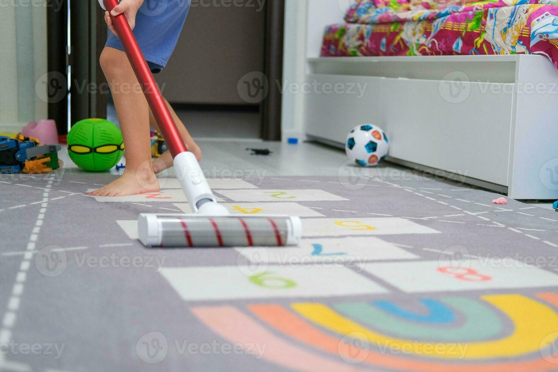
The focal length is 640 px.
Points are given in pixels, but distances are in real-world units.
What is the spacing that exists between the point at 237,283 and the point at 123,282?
18 cm

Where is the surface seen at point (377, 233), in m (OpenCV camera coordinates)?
(0.22, 0.11, 1.42)

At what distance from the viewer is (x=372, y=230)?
1.45m

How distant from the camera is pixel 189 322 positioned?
849 mm

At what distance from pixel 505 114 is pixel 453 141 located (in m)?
0.31

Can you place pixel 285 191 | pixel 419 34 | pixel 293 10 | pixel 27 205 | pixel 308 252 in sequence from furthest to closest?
1. pixel 293 10
2. pixel 419 34
3. pixel 285 191
4. pixel 27 205
5. pixel 308 252

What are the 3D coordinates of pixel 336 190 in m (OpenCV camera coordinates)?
(0.19, 0.02, 2.05)

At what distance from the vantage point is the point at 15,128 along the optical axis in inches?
133

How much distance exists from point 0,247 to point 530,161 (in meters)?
1.52

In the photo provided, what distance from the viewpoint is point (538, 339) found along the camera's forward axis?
0.86 metres

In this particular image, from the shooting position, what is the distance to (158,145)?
263cm

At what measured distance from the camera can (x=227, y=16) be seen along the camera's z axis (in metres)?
3.91

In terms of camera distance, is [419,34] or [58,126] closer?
[419,34]

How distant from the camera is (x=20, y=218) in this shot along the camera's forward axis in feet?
4.69

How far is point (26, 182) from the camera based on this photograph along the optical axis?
6.50ft

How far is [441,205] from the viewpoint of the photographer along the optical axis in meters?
1.83

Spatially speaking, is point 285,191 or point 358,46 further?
point 358,46

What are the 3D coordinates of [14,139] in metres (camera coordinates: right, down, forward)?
(-0.89, -0.15, 2.13)

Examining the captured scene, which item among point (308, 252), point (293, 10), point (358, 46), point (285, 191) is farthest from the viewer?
point (293, 10)

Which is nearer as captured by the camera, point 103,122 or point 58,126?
point 103,122

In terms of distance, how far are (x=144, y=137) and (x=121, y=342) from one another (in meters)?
1.16

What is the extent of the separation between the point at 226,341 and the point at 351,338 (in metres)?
0.16

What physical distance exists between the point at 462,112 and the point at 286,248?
1.22 meters
